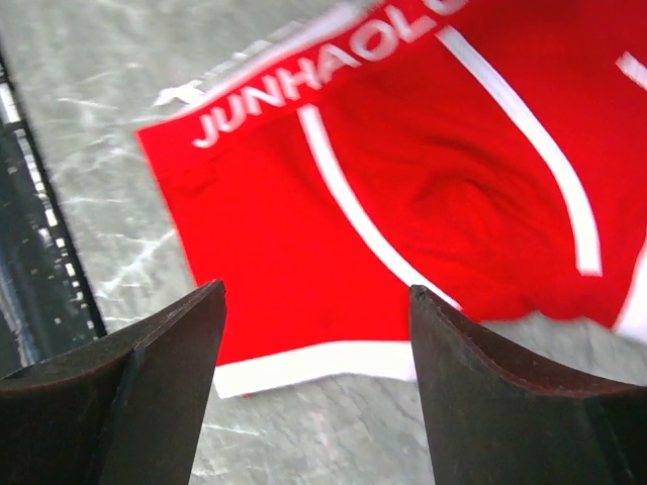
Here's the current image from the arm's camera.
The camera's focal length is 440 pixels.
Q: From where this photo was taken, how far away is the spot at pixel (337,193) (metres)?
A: It's about 0.252 m away.
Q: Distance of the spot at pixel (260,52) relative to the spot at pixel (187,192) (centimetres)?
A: It's about 9.9 cm.
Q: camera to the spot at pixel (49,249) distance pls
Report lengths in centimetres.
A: Approximately 32.8 cm.
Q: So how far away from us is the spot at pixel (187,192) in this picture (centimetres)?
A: The camera is 28.6 cm from the spot at pixel (187,192).
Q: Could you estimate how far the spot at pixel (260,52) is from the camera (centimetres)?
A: 26.9 cm, roughly.
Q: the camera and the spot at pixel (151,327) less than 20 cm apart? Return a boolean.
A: true
